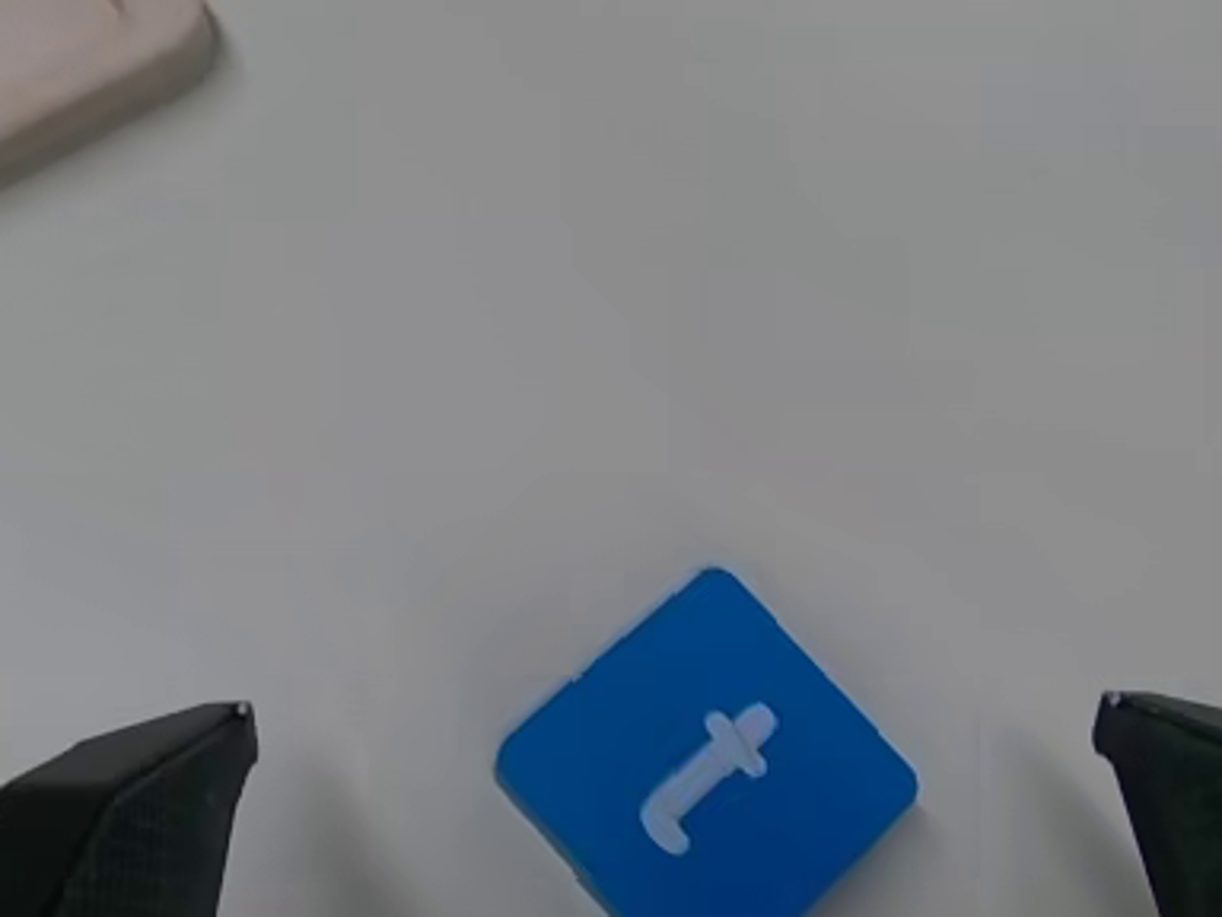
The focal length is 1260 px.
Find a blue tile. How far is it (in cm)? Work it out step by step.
Position in the image: (704, 775)
Opposite edges: (597, 659), (815, 900)
Size in the image = sqrt((815 - 597)^2 + (900 - 659)^2) = 325 px
Real size: about 3.1 cm
Distance = focal length * real size / size in the image = 1260 * 3.1 / 325 = 12.0 cm
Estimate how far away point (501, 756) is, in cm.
12.2
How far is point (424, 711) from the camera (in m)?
0.128
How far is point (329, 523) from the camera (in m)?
0.134
